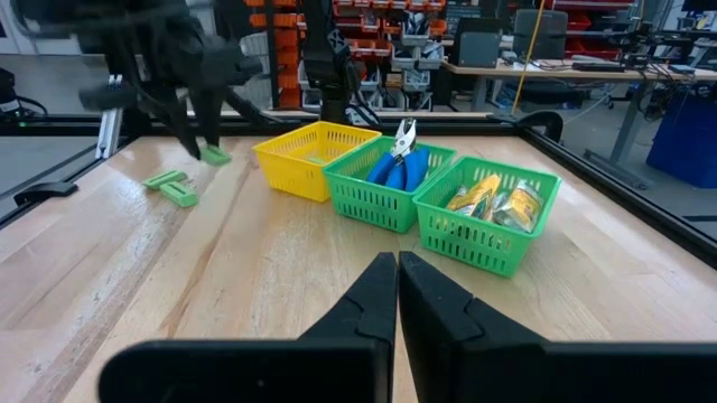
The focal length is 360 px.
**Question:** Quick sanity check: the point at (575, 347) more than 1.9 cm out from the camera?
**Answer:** Yes.

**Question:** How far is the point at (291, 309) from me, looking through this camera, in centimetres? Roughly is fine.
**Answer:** ~29 cm.

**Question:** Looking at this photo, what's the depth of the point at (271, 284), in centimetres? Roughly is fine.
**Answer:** ~32 cm.

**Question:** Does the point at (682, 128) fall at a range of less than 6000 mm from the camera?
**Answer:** Yes.

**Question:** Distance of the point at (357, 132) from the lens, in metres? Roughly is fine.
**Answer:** ~0.53 m.

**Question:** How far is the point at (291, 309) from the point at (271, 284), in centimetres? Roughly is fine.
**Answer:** ~4 cm.

